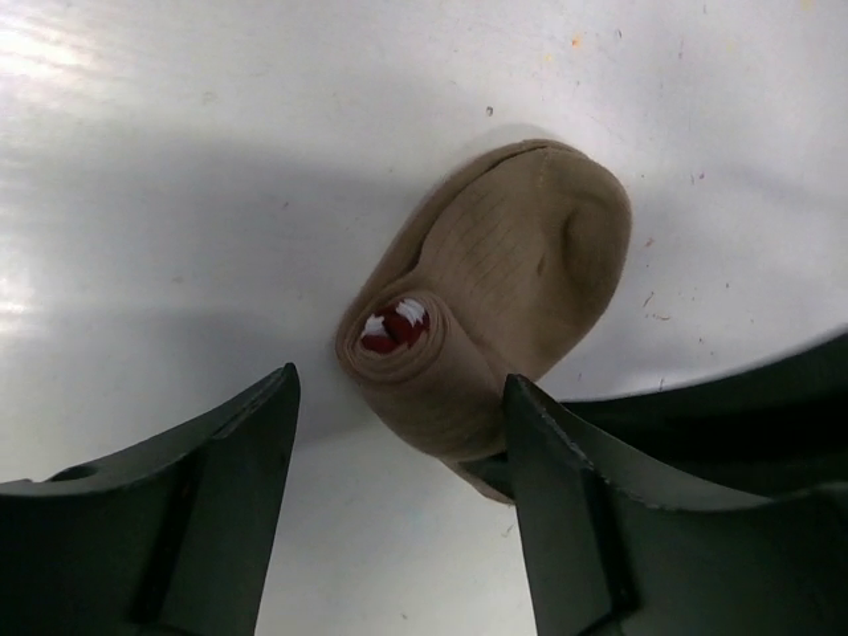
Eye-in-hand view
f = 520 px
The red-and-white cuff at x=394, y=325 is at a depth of 15.2 cm.
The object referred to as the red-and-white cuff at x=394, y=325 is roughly 2.1 cm long.
